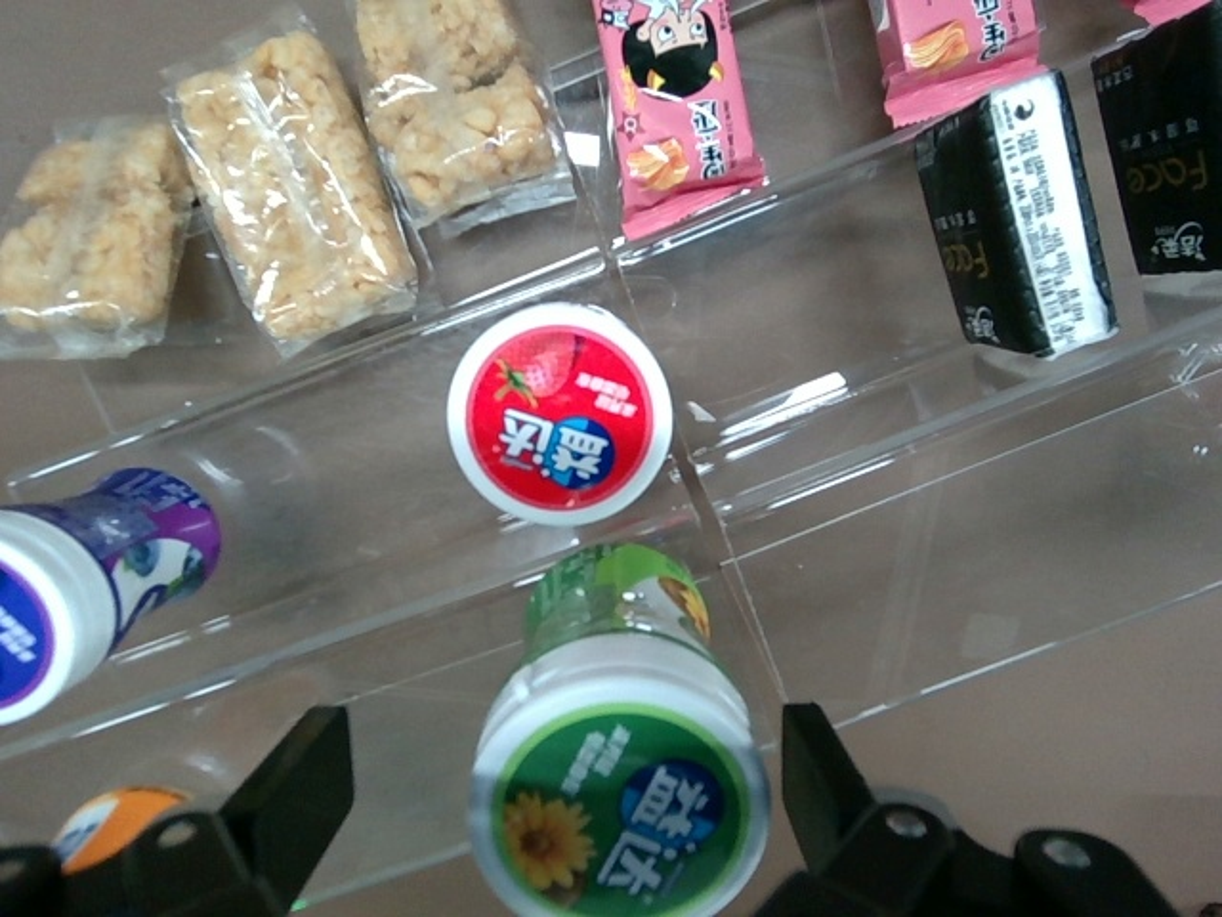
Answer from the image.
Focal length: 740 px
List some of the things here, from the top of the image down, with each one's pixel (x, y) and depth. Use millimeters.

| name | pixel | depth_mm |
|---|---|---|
| pink snack package | [938, 58] | 264 |
| black snack package | [1158, 92] | 213 |
| wrapped rice cracker | [459, 115] | 279 |
| pink snack package | [684, 144] | 268 |
| wrapped rice cracker | [283, 167] | 284 |
| black snack package | [1011, 207] | 199 |
| wrapped rice cracker | [92, 243] | 279 |
| clear plastic tray | [877, 509] | 360 |
| purple bottle white cap | [56, 602] | 186 |
| green bottle white cap | [617, 774] | 127 |

